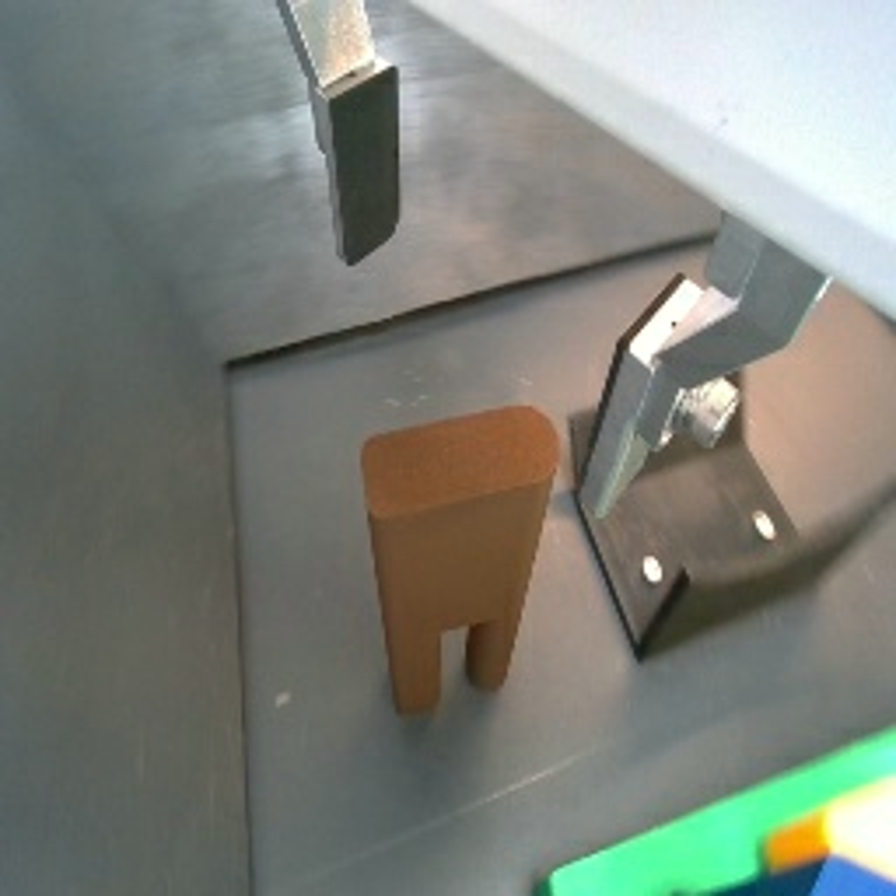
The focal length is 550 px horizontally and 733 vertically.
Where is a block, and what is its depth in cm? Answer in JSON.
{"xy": [456, 509], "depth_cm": 16.9}
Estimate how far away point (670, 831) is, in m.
0.215
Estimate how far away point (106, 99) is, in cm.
35.4
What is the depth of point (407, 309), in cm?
40.3
